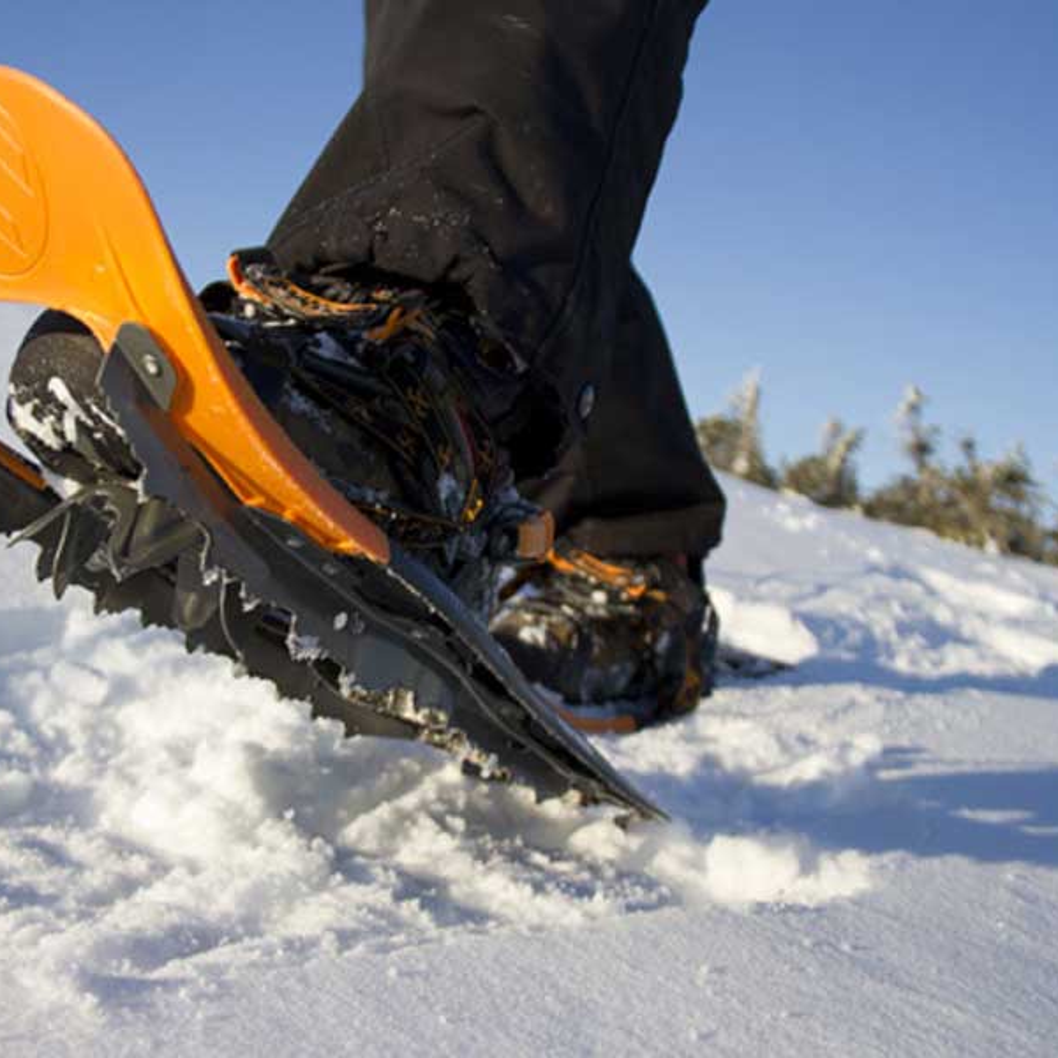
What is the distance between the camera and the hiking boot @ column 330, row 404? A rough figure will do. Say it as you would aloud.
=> Sixty-four centimetres.
